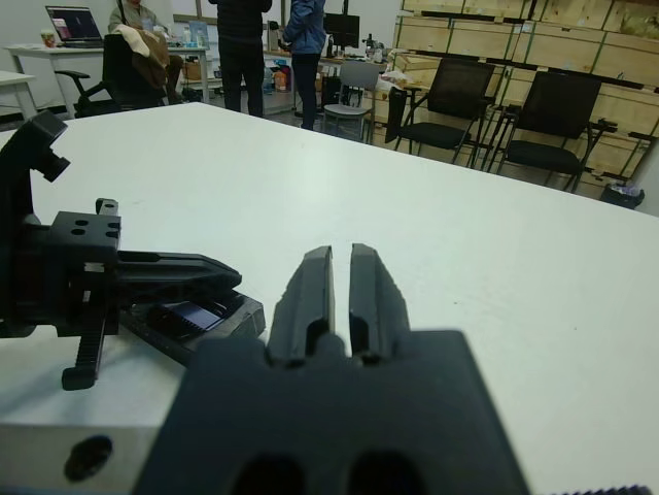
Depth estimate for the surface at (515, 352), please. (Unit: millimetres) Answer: 230
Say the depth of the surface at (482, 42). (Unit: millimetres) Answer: 2241
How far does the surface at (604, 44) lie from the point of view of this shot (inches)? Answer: 73.3
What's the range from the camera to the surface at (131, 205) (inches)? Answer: 14.5
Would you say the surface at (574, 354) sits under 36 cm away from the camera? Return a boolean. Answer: true
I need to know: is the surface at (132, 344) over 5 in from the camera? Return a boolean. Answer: true
